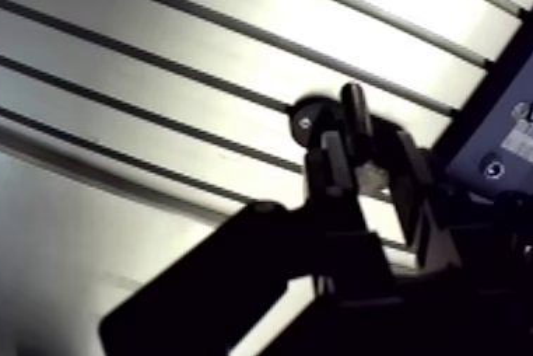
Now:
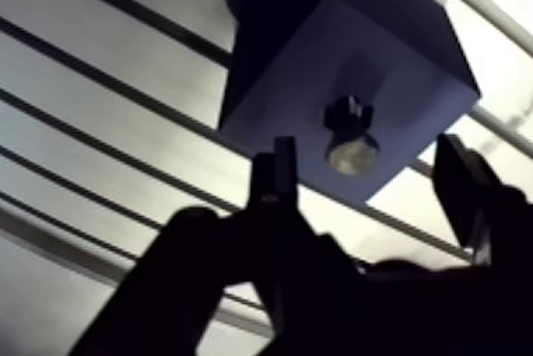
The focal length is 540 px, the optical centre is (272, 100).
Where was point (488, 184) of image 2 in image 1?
on the gripper
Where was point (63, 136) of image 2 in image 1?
[12, 17]
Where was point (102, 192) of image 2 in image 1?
[48, 69]
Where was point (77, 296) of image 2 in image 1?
[45, 205]
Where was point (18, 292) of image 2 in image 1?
out of view
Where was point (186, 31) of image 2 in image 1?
out of view
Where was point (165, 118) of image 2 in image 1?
out of view
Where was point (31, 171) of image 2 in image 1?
out of view
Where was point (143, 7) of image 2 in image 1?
out of view
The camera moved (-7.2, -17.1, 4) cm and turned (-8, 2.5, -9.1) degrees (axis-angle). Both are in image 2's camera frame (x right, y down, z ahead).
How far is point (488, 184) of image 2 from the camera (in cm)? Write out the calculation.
In image 1: it moves with the camera, so can't triangulate
Estimated depth ≈ 13.9 cm
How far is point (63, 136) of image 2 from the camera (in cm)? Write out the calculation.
In image 1: (12, 17)
Lens distortion: too large to triangulate
Estimated depth ≈ 31.6 cm
